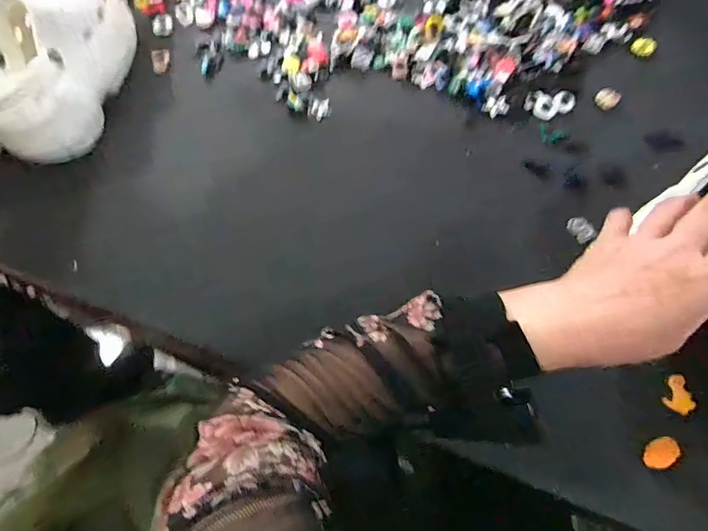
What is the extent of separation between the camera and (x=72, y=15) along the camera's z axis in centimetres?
47.4

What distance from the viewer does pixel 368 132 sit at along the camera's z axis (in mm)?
498

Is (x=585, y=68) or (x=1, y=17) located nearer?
(x=1, y=17)

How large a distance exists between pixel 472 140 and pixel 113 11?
48.4 centimetres

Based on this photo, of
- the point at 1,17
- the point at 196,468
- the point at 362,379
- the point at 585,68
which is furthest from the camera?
the point at 585,68

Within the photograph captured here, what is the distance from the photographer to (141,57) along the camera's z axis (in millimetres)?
549

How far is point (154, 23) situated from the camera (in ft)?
1.86

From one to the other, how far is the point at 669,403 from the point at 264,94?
51.9 cm

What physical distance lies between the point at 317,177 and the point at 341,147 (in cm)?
4.6

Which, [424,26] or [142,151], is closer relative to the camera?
[142,151]

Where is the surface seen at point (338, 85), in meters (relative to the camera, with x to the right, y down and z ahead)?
(-0.020, -0.225, 0.515)

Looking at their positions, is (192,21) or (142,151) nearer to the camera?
(142,151)

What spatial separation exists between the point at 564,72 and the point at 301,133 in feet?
1.13

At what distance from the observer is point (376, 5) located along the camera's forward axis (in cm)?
56.7

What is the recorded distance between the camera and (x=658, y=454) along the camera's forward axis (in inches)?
13.35

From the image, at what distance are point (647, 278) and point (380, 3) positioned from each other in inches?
20.94

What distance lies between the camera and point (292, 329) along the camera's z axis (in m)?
0.51

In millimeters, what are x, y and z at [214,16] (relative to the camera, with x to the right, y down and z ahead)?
(-195, -348, 571)

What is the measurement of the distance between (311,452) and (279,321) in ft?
0.94

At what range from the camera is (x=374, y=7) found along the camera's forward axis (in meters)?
0.56

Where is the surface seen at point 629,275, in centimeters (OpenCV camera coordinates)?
(16.8, 0.6, 25.6)

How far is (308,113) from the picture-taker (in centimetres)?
49.6

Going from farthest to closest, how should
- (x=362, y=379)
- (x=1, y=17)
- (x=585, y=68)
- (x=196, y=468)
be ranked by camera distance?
(x=585, y=68)
(x=1, y=17)
(x=362, y=379)
(x=196, y=468)
